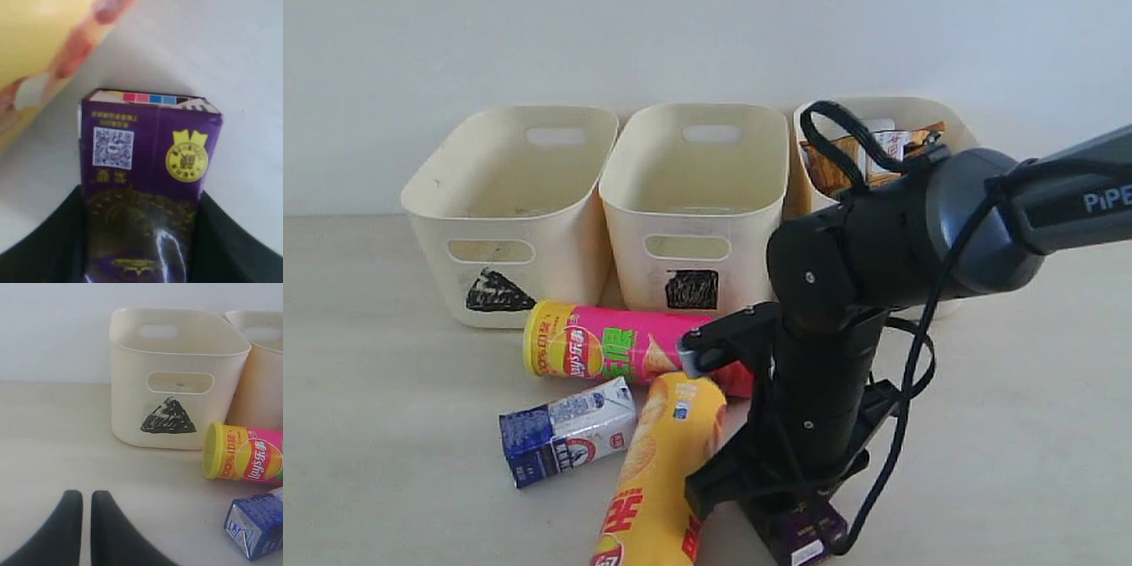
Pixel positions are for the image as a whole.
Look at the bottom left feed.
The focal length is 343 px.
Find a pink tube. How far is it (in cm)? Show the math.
Pixel: (260, 455)
Edges: (257, 482), (263, 430)
Size in pixels = sqrt((263 - 257)^2 + (482 - 430)^2) = 52 px
Actual size ≈ 6.1 cm
Distance from the camera = focal length * actual size / size in pixels = 343 * 6.1 / 52 = 40.2 cm
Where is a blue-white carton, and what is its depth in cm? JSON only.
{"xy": [275, 518], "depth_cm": 31.1}
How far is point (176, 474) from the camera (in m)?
0.446
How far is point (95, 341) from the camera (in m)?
0.646
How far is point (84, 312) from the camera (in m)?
0.618
